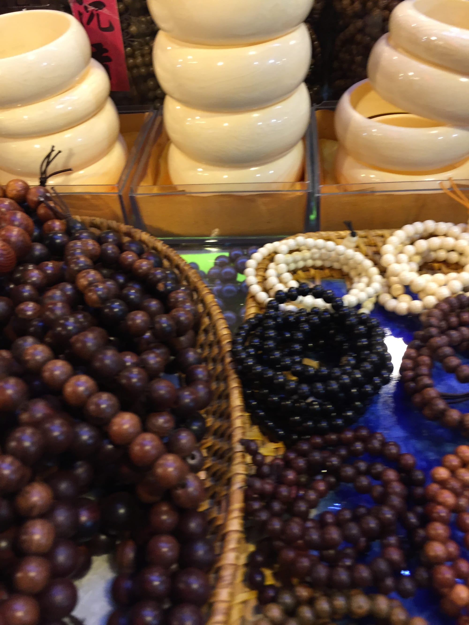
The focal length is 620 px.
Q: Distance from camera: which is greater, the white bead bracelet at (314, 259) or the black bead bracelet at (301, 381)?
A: The white bead bracelet.
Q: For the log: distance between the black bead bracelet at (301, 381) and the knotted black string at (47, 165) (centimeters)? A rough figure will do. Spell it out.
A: Eighteen centimetres.
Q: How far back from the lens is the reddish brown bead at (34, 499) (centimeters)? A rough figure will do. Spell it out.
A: Twenty-one centimetres.
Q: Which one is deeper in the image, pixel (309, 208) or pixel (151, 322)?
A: Pixel (309, 208).
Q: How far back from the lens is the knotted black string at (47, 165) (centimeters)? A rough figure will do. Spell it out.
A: Thirty-four centimetres.
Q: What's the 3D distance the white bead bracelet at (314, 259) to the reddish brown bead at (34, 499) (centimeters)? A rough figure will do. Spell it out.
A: Twenty-one centimetres.
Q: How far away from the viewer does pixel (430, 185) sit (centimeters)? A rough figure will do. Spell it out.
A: Thirty-five centimetres.
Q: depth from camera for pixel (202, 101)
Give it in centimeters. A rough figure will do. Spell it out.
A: Thirty-two centimetres.
